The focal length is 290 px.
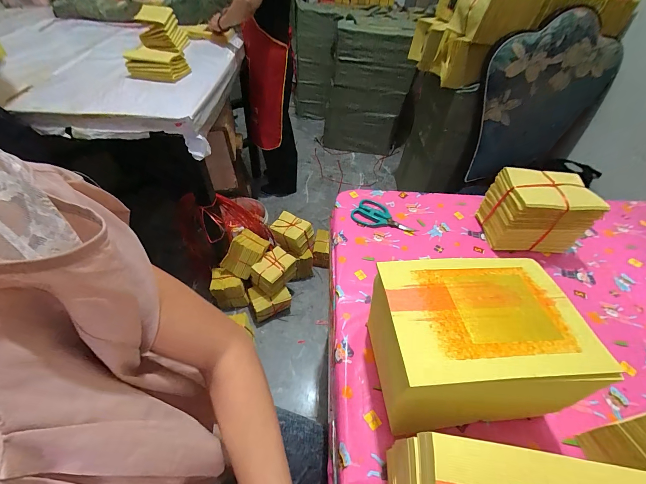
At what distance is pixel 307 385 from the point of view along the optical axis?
1148mm

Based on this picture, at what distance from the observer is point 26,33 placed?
1.273 metres

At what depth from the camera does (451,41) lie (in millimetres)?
1033

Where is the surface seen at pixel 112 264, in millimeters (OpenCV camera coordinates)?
(-130, 14, 180)

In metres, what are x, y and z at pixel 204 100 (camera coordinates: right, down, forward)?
(-0.523, -0.624, 1.283)

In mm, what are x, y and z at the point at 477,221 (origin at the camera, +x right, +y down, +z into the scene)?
(361, -48, 681)

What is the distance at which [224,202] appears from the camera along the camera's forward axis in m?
1.192

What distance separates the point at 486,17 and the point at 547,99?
0.360 meters

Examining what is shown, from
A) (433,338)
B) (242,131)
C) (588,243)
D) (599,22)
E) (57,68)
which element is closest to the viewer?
(433,338)

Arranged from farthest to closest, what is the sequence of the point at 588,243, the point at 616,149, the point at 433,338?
1. the point at 616,149
2. the point at 588,243
3. the point at 433,338

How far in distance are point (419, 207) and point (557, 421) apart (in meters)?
0.460

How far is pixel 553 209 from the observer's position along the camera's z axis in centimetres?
53.4

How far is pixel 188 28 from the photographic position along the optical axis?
129.9cm

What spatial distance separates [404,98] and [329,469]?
192.3 cm

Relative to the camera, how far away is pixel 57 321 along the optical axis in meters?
0.191

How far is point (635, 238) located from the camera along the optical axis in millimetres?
663

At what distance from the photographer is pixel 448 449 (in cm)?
26.0

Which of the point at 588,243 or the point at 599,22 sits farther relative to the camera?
the point at 599,22

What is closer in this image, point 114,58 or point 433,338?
point 433,338

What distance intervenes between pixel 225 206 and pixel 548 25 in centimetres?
124.4

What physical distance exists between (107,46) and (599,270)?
1891 millimetres

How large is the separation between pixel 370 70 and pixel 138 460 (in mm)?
2016

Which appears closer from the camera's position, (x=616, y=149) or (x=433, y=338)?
(x=433, y=338)
